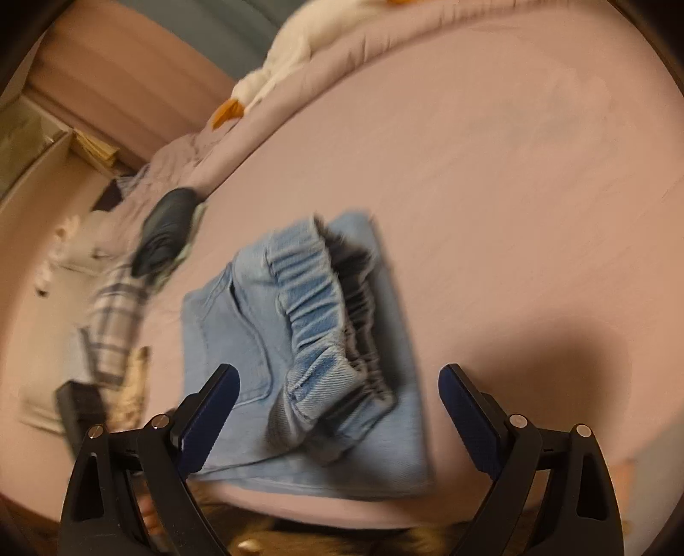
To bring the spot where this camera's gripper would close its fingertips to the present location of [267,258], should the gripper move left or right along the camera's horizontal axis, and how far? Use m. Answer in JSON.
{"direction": "left", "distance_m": 0.040}

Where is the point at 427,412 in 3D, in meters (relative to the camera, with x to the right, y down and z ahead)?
(0.041, 0.057, 0.114)

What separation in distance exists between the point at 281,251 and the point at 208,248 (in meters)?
0.374

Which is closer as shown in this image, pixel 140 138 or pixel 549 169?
pixel 549 169

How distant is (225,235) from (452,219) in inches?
14.44

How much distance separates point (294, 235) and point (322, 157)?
0.712 ft

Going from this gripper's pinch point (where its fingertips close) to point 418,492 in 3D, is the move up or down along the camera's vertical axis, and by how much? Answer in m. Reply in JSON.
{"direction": "down", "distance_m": 0.058}

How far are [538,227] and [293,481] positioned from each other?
0.676 ft

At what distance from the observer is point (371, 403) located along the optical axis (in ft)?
0.393

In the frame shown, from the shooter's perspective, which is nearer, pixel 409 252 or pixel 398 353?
pixel 398 353

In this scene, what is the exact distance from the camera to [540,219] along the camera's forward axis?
0.368 feet

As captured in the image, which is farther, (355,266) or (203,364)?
(203,364)

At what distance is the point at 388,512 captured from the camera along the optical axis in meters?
0.100

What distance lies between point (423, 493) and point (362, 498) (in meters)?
0.034

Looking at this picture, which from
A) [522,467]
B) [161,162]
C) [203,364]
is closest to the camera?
[522,467]

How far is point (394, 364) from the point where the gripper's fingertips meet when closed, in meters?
0.027

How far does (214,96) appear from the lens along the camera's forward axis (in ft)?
3.217

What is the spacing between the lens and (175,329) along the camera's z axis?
0.386m

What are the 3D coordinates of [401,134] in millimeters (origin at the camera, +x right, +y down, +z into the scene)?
(58, -157, 221)

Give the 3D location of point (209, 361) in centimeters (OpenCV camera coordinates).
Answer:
(-11.6, 5.9, 20.6)

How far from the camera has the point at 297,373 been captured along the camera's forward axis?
111 mm

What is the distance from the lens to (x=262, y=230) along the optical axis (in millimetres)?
310

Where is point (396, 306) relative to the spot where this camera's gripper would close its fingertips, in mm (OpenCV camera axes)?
(30, -30, 20)

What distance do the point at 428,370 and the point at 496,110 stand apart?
0.219m

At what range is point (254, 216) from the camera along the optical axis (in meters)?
0.351

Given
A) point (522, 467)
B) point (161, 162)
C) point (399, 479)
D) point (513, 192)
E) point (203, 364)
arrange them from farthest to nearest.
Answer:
1. point (161, 162)
2. point (203, 364)
3. point (513, 192)
4. point (399, 479)
5. point (522, 467)

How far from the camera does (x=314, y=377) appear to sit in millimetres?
109
